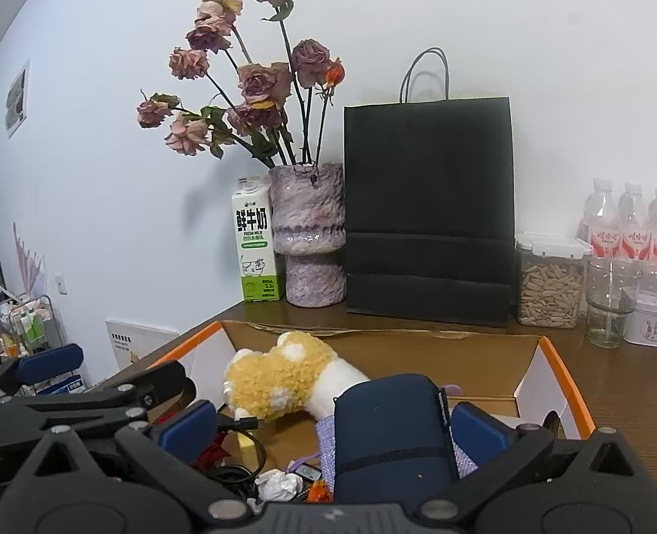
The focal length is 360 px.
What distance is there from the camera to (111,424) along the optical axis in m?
0.097

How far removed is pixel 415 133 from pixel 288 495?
475 millimetres

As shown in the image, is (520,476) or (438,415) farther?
(438,415)

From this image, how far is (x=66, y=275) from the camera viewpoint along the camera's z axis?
1.237 m

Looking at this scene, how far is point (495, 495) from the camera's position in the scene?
54mm

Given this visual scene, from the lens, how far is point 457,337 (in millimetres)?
305

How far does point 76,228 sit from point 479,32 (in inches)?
53.66

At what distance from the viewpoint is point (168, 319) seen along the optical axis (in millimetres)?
983

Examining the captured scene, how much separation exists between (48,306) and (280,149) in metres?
1.524

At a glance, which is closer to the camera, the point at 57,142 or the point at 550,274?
the point at 550,274

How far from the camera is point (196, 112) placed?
0.767 meters

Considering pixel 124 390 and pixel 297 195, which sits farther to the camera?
pixel 297 195

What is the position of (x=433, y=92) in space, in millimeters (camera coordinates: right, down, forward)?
(176, -306, 554)

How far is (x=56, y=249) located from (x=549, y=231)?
1690 mm

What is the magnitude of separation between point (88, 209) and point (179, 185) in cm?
50.6

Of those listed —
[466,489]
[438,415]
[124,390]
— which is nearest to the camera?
[466,489]

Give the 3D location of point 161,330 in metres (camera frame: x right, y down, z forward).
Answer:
(-0.508, 0.179, 1.000)

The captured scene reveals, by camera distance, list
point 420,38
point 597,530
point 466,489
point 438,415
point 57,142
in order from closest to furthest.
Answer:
point 597,530
point 466,489
point 438,415
point 420,38
point 57,142

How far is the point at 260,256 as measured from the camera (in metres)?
0.662

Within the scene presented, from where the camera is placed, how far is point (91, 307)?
118.7 cm

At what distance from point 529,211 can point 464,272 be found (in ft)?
0.591

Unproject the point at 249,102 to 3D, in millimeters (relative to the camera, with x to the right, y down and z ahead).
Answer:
(-110, -236, 465)

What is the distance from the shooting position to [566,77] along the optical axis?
445mm
